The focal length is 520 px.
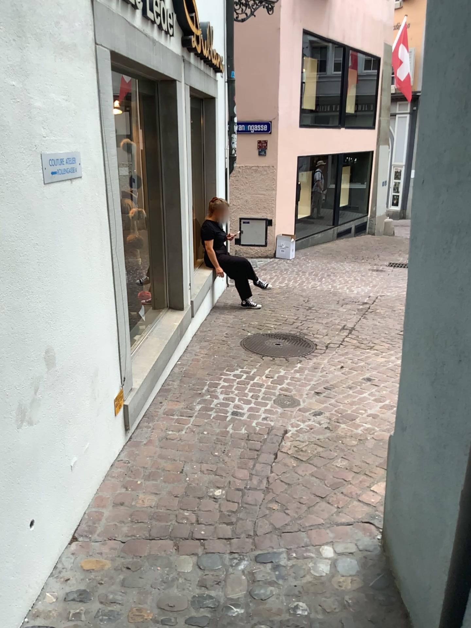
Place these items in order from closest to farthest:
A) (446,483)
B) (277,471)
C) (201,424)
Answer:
(446,483) < (277,471) < (201,424)

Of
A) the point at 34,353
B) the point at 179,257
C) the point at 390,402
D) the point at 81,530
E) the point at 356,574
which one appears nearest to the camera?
the point at 34,353

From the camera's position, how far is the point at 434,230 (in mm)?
1613

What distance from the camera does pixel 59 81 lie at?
2080mm

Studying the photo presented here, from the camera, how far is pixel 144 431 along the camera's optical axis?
3283 mm

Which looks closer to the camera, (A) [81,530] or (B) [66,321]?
(B) [66,321]

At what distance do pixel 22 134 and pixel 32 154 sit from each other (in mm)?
86

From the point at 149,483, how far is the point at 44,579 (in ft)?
2.51

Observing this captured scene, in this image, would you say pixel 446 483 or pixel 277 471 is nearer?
pixel 446 483

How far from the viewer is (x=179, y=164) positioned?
172 inches

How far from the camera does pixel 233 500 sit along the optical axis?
8.63 ft

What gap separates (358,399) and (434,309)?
2188 millimetres

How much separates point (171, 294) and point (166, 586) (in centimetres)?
289

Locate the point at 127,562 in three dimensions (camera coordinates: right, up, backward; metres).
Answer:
(-0.45, -1.07, -2.20)

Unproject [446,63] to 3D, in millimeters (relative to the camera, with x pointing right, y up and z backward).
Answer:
(609, 700, -1500)

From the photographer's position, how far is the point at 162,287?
463 cm

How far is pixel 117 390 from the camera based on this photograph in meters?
3.03

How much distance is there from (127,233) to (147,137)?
2.60 feet

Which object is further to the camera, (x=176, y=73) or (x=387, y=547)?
(x=176, y=73)

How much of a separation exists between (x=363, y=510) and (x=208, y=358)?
233cm

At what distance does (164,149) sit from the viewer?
4.28 metres

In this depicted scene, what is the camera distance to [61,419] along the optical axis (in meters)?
2.18

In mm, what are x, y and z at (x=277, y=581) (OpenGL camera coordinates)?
(172, -1105, -2102)
